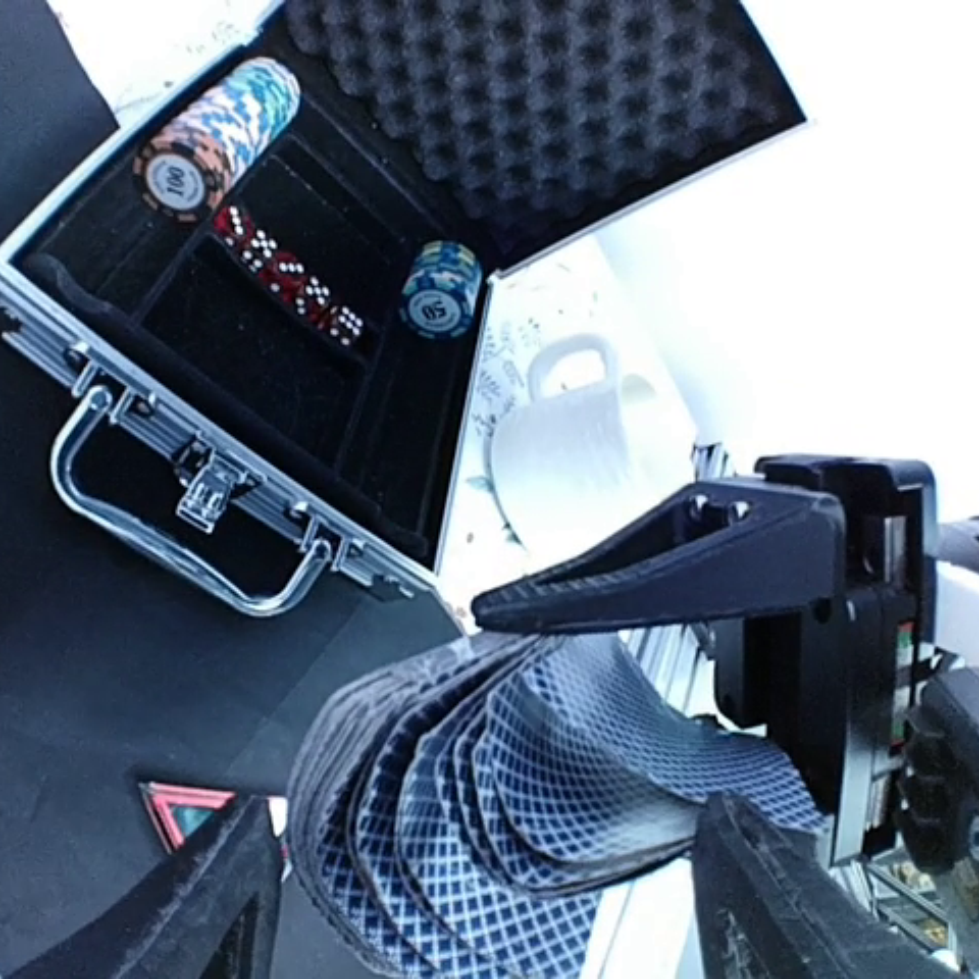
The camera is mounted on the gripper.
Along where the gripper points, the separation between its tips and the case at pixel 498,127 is 12.3 inches.
